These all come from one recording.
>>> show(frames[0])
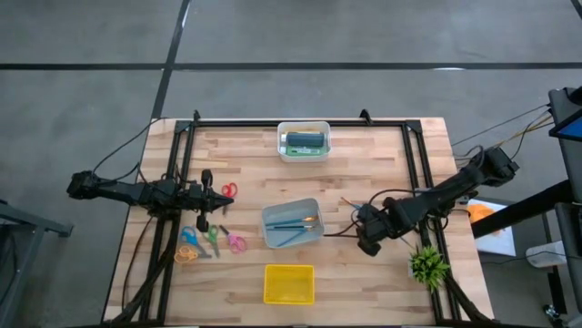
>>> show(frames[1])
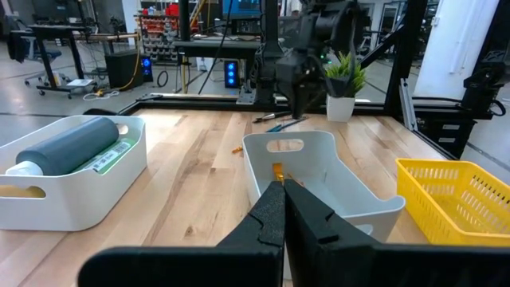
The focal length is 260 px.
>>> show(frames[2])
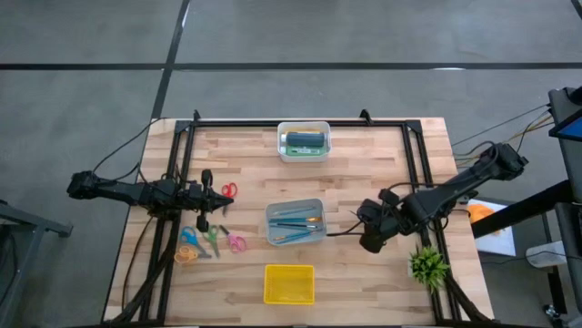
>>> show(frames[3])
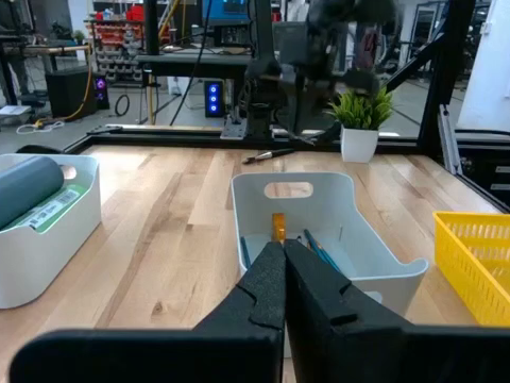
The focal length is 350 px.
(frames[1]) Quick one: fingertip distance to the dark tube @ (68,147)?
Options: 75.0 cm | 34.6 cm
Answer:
34.6 cm
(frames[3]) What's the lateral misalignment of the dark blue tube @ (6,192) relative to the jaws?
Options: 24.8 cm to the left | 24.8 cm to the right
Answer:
24.8 cm to the left
